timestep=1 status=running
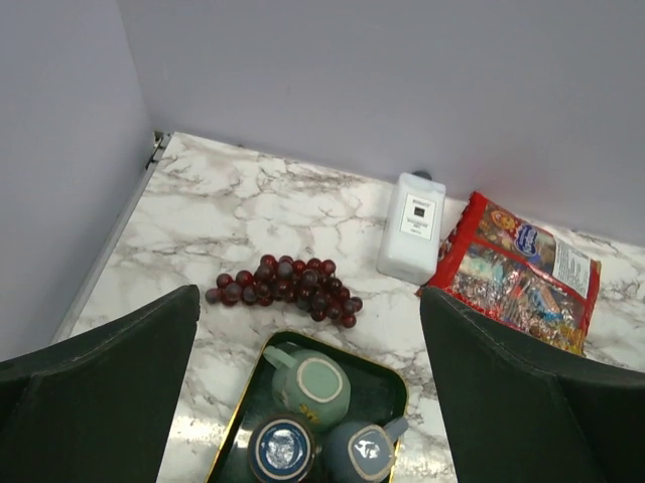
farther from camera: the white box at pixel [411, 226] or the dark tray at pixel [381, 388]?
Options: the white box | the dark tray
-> the white box
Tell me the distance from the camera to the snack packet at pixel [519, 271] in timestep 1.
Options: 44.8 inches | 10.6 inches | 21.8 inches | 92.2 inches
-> 21.8 inches
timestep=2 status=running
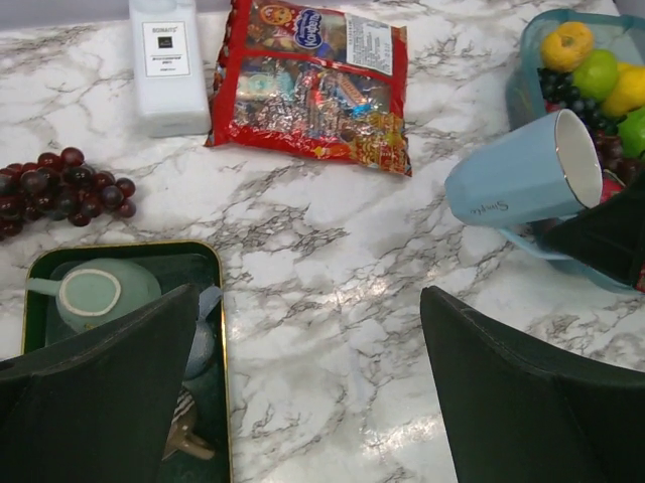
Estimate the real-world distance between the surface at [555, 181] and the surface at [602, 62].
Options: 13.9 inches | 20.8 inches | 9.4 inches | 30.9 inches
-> 13.9 inches
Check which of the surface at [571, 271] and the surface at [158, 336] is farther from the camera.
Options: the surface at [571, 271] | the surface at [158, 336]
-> the surface at [571, 271]
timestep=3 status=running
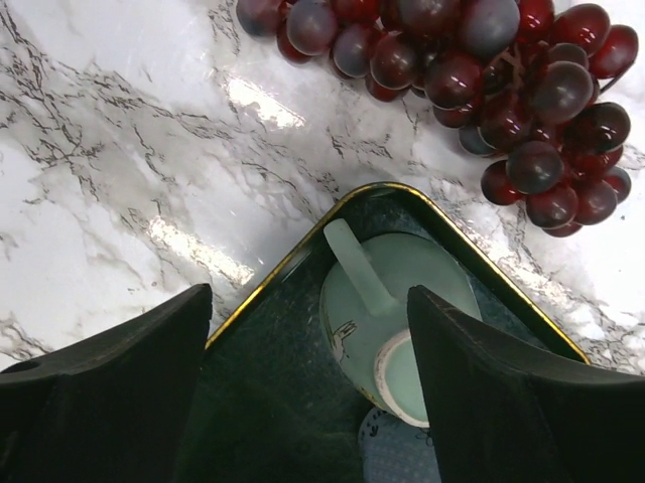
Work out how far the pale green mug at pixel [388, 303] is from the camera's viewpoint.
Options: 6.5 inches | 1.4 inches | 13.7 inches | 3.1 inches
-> 6.5 inches
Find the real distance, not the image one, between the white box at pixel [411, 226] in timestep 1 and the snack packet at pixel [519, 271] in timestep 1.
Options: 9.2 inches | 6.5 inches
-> 6.5 inches
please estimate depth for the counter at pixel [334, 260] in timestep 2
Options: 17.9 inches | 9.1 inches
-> 17.9 inches
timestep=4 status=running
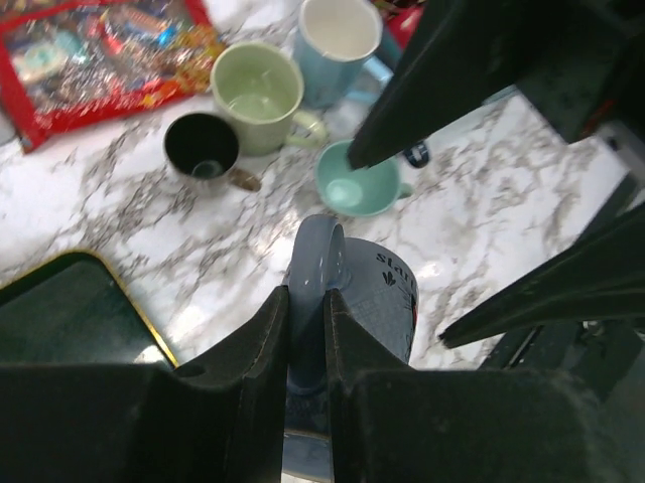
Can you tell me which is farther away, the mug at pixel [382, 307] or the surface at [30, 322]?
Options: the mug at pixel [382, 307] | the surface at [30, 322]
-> the surface at [30, 322]
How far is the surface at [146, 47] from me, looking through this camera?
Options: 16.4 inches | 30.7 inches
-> 16.4 inches
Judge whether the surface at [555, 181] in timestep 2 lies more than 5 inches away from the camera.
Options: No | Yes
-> Yes
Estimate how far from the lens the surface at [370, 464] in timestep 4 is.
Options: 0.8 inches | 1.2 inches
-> 1.2 inches
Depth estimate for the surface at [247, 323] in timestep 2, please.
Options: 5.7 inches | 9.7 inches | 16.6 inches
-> 16.6 inches
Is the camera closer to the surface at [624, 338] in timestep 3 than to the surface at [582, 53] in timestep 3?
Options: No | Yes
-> No
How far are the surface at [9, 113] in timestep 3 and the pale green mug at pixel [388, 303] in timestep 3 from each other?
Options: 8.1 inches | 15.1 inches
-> 8.1 inches
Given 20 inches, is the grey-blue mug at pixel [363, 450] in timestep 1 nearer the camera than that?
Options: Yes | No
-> Yes
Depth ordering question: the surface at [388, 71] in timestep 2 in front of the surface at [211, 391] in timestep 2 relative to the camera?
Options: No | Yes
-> No
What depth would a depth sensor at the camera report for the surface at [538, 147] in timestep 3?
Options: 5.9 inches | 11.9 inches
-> 5.9 inches
